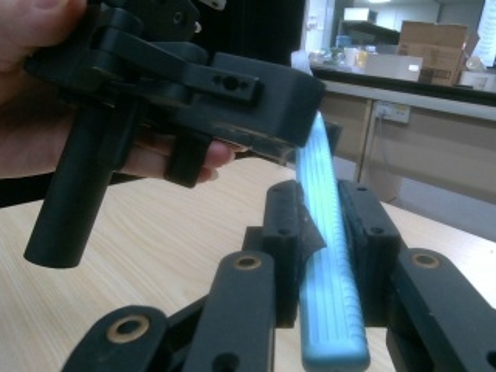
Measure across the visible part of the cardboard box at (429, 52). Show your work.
Physical size ≈ 34.0 cm
Opposite edges: (398, 50), (466, 56)
Apparent size = √((466 − 398)² + (56 − 50)²) = 68 px
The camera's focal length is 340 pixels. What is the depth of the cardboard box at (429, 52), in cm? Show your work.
Depth = focal length × physical size / apparent size = 340 × 34.0 / 68 = 170.0 cm
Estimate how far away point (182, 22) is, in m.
0.204
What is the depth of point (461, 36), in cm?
166.1
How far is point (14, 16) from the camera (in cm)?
13.1
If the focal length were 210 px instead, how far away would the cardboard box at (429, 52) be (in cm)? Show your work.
Depth = focal length × physical size / apparent size = 210 × 34.0 / 68 = 105.0 cm
